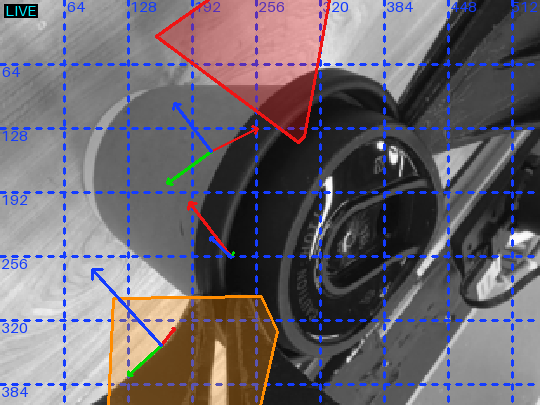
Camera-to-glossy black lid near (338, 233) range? 0.149 m.
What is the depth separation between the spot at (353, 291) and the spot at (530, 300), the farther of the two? 0.492 m.
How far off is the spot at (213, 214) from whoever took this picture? 0.138 m.
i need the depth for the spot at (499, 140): 0.478 m.
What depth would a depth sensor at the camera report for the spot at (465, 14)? 0.164 m.
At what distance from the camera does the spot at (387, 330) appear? 0.422 m.
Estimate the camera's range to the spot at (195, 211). 0.147 m.
